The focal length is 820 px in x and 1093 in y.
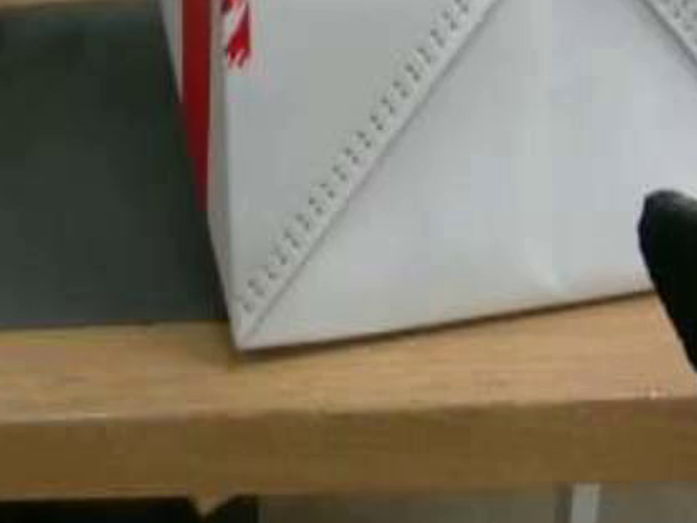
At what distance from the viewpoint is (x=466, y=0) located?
202mm

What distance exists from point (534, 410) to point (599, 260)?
0.047m

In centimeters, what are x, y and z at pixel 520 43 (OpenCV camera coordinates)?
(4.2, -4.1, 20.9)

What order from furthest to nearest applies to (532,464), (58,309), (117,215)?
(117,215)
(58,309)
(532,464)

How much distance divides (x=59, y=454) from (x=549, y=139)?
0.462 ft

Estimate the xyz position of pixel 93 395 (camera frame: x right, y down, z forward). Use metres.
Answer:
(-0.068, 0.027, 0.214)

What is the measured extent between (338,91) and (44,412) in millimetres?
99

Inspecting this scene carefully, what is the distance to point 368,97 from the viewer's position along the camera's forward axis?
7.98 inches

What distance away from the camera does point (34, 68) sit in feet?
1.501

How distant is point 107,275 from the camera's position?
0.264 m

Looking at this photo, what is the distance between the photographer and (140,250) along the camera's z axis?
0.276m

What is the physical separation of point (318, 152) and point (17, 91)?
28.5 centimetres

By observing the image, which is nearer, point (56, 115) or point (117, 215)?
point (117, 215)

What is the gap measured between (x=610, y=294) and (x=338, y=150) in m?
0.087

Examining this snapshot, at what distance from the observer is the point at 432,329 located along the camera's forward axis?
0.234m

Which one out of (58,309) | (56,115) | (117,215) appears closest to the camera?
(58,309)

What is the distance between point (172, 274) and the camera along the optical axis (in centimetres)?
26.3

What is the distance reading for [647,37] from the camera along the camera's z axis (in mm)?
218

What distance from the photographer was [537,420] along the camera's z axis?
0.207m

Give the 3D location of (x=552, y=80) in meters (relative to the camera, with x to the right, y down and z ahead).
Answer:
(0.051, -0.035, 0.215)

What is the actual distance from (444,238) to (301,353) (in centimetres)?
4.5
